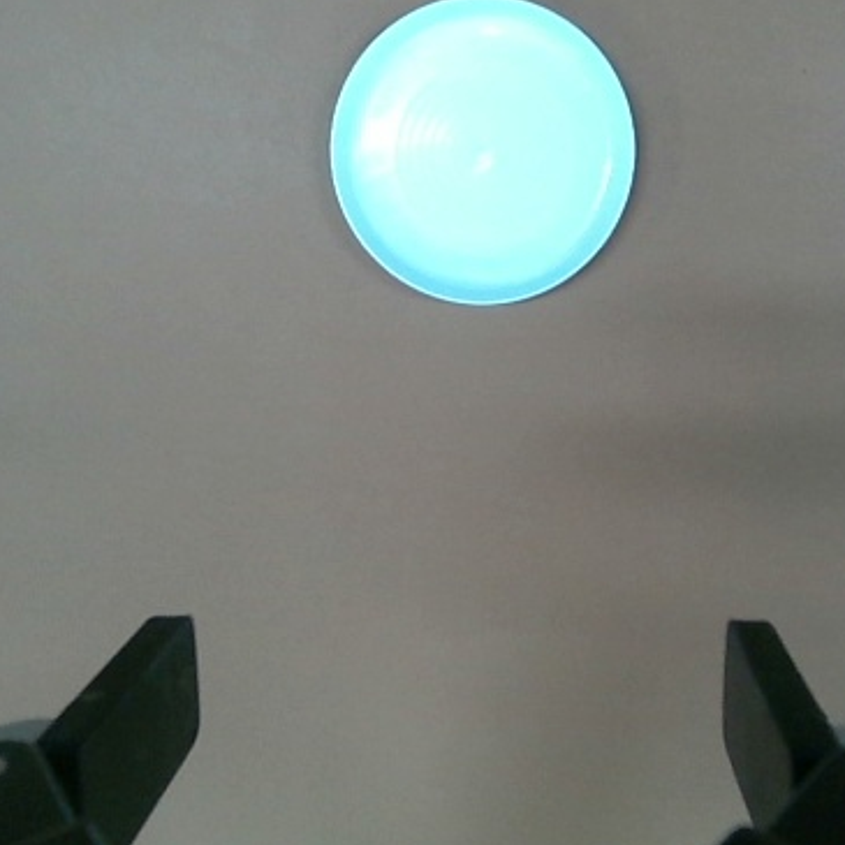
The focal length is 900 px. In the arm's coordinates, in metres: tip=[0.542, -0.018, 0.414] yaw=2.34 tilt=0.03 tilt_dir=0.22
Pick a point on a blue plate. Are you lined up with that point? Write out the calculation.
Blue plate: at (480, 147)
Where the gripper would land: (510, 356)
Gap right in the picture ≈ -0.015 m
Gap up in the picture ≈ 0.133 m
Picture right, in the arm's axes = (cos(yaw), sin(yaw)) = (cos(2.34), sin(2.34)) = (-0.696, 0.718)
Picture up, in the arm's axes = (-sin(yaw), cos(yaw)) = (-0.718, -0.696)
Move = gap right * picture right + gap up * picture up = -0.015 * (-0.696, 0.718) + 0.133 * (-0.718, -0.696) = (-0.085, -0.103) m
New position = tip + move = (0.542, -0.018) + (-0.085, -0.103) = (0.457, -0.121) m
Distance to move = sqrt((-0.085)^2 + (-0.103)^2) = 0.134 m
Lined up (within 0.02 m)? 0.134 >= 0.02, so no
